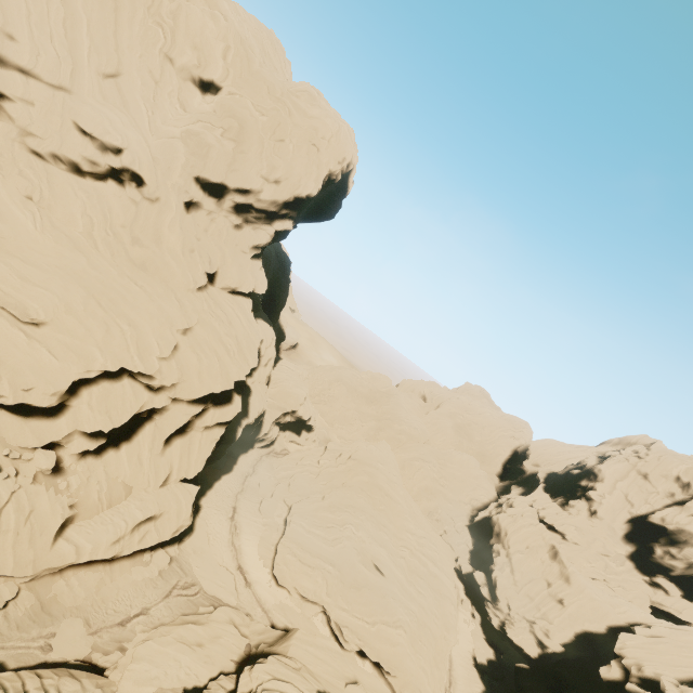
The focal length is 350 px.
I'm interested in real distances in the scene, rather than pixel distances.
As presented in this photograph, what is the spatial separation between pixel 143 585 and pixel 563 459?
76.2 metres

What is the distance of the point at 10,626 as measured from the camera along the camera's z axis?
19250 millimetres

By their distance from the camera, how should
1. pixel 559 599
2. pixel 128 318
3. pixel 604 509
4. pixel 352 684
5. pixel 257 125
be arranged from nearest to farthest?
1. pixel 352 684
2. pixel 128 318
3. pixel 257 125
4. pixel 559 599
5. pixel 604 509

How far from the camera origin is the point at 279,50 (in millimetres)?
51656

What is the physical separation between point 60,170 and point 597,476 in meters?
74.4

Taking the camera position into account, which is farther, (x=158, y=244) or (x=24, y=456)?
(x=158, y=244)

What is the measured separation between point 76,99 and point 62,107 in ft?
4.32

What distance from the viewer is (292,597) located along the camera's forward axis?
35.9 metres

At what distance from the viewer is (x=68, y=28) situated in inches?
992

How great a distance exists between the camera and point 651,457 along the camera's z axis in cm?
5034

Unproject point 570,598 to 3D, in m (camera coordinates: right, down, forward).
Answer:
(29.99, 33.76, 46.47)

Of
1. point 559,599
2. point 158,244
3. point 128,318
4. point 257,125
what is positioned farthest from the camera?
point 559,599

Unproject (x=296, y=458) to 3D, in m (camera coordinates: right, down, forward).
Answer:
(-8.13, 18.09, 55.94)

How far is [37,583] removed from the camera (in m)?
21.2

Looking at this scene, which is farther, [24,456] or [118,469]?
[118,469]

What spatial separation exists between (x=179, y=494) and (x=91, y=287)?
1823 cm

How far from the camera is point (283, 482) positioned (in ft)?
164

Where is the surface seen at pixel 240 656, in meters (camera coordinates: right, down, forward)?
(-6.76, 19.85, 22.17)

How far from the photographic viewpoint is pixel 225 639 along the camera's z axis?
23109mm

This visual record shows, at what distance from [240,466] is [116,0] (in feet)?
162

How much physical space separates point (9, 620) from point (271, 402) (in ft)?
119

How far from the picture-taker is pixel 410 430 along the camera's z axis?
79688 millimetres

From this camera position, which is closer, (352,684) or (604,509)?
(352,684)
